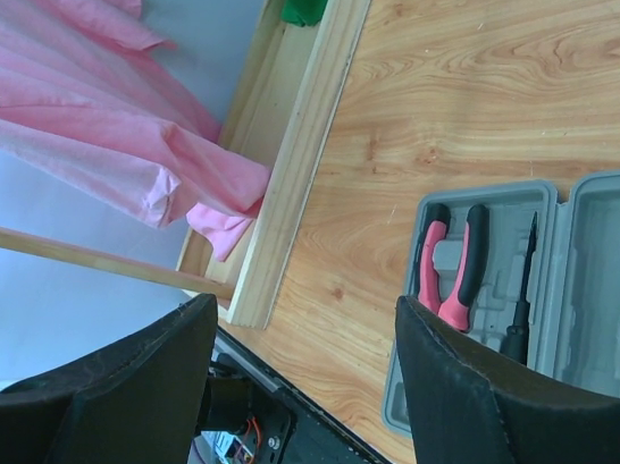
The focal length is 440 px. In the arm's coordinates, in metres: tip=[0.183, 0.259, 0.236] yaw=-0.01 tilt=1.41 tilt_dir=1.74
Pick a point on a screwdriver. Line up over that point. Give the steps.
Screwdriver: at (514, 344)
Spot straight below the gripper: (579, 382)
Gap right in the picture ≈ -0.025 m
Gap up in the picture ≈ 0.026 m
Picture right, in the arm's axes = (cos(yaw), sin(yaw)) = (cos(-0.01), sin(-0.01)) = (1.000, -0.010)
Picture up, in the arm's axes = (-sin(yaw), cos(yaw)) = (0.010, 1.000)
Move = gap right × picture right + gap up × picture up = -0.025 × (1.000, -0.010) + 0.026 × (0.010, 1.000) = (-0.025, 0.026) m
New position = tip + move = (0.183, 0.259) + (-0.025, 0.026) = (0.158, 0.285) m
Length of the move = √((-0.025)² + 0.026²) = 0.036 m
Lined up before moving (within 0.02 m)? 0.036 ≥ 0.02, so no
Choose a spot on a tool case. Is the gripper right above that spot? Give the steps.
Tool case: at (608, 295)
Spot straight below the gripper: (579, 382)
Gap right in the picture ≈ 0.034 m
Gap up in the picture ≈ 0.047 m
Picture right, in the arm's axes = (cos(yaw), sin(yaw)) = (cos(-0.01), sin(-0.01)) = (1.000, -0.010)
Picture up, in the arm's axes = (-sin(yaw), cos(yaw)) = (0.010, 1.000)
Move = gap right × picture right + gap up × picture up = 0.034 × (1.000, -0.010) + 0.047 × (0.010, 1.000) = (0.034, 0.047) m
New position = tip + move = (0.183, 0.259) + (0.034, 0.047) = (0.217, 0.306) m
Length of the move = √(0.034² + 0.047²) = 0.058 m
Lined up (within 0.02 m)? 0.058 ≥ 0.02, so no
